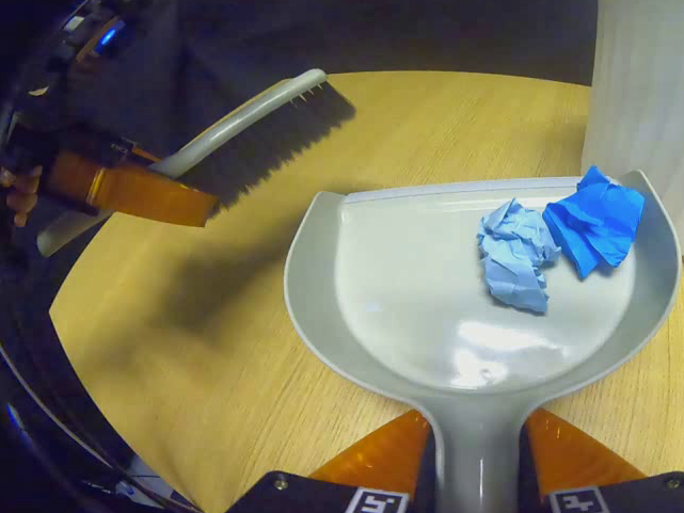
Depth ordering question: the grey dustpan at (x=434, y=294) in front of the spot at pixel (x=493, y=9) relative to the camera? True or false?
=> true
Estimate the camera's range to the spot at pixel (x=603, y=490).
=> 4.8 cm
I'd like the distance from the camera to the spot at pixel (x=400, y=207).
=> 20.4 cm
